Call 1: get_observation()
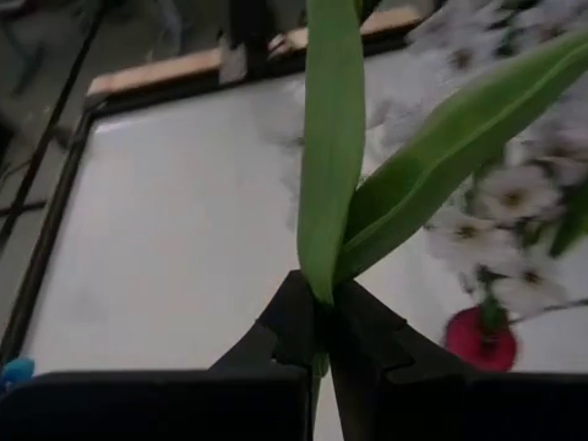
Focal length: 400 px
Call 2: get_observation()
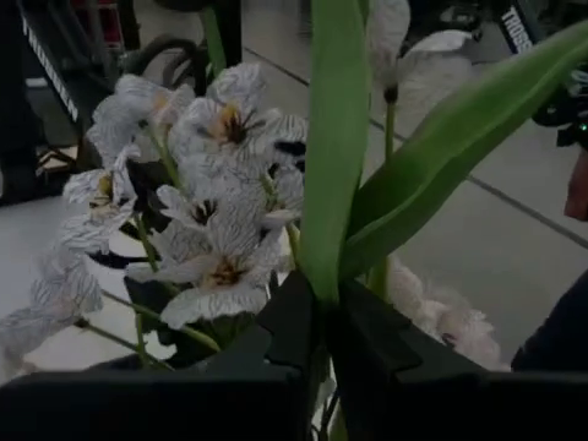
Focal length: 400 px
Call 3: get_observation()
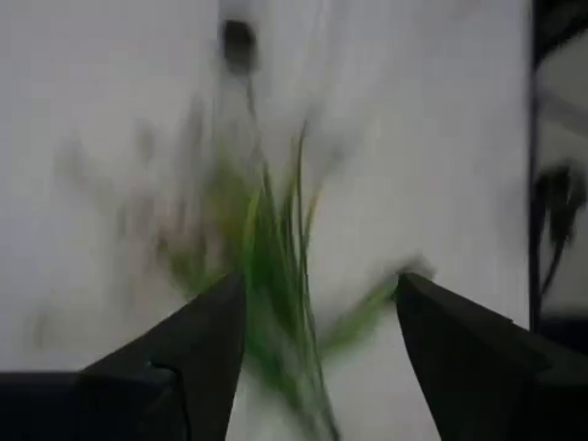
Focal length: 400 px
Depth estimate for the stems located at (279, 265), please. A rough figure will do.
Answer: Roughly 33 centimetres
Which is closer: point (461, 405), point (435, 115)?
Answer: Point (461, 405)
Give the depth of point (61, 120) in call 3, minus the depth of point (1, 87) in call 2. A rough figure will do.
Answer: -20 centimetres
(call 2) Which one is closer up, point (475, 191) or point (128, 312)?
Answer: Point (128, 312)
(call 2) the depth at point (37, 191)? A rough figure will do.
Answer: Roughly 62 centimetres
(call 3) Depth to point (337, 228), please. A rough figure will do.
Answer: Roughly 36 centimetres
